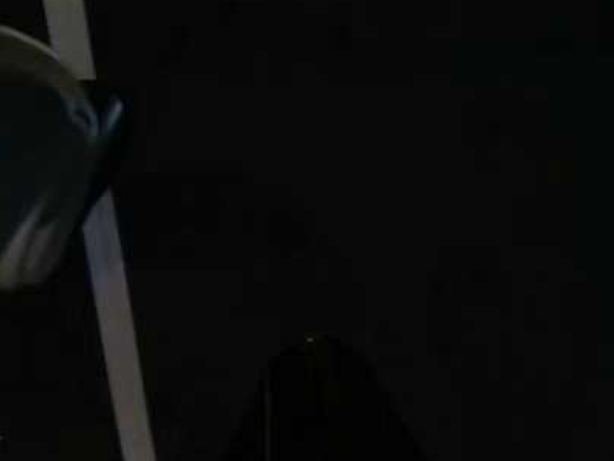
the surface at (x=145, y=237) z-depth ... 62.1 centimeters.
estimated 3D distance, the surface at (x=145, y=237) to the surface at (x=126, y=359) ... 13.6 centimeters.
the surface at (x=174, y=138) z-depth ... 60.6 centimeters.
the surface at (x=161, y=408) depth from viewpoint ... 66.3 centimeters.
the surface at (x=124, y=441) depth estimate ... 66.2 centimeters.
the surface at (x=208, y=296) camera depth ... 65.3 centimeters.
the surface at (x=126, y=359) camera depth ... 64.4 centimeters.
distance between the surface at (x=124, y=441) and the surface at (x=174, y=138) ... 33.9 centimeters.
